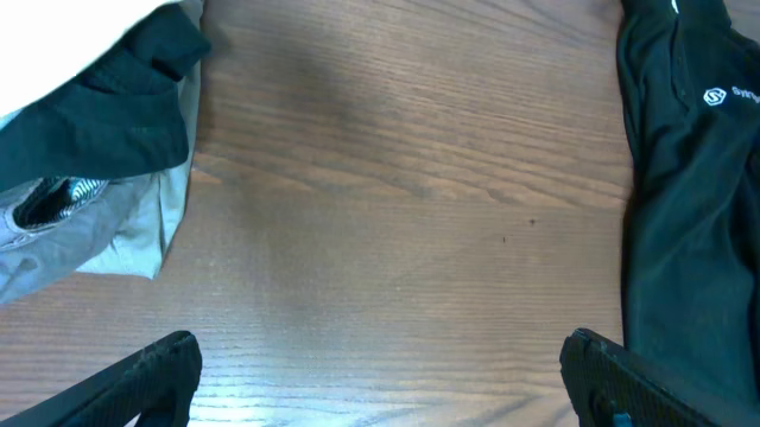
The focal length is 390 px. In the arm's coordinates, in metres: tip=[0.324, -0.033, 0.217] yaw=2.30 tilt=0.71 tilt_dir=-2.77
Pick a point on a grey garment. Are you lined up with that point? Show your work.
Grey garment: at (38, 262)
Where the gripper would land if lowered vertically: (296, 310)
Gap right in the image ~ -0.147 m
Gap up in the image ~ 0.029 m
Image right, in the arm's axes = (cos(yaw), sin(yaw)) = (cos(2.30), sin(2.30)) = (-0.666, 0.746)
Image up, in the arm's axes = (-sin(yaw), cos(yaw)) = (-0.746, -0.666)
Move = gap right * image right + gap up * image up = -0.147 * (-0.666, 0.746) + 0.029 * (-0.746, -0.666) = (0.076, -0.129) m
Target = tip + move = (0.324, -0.033) + (0.076, -0.129) = (0.400, -0.162) m
Distance to move = sqrt(0.076**2 + (-0.129)**2) = 0.150 m
Lined up (within 0.02 m)? 0.150 >= 0.02, so no
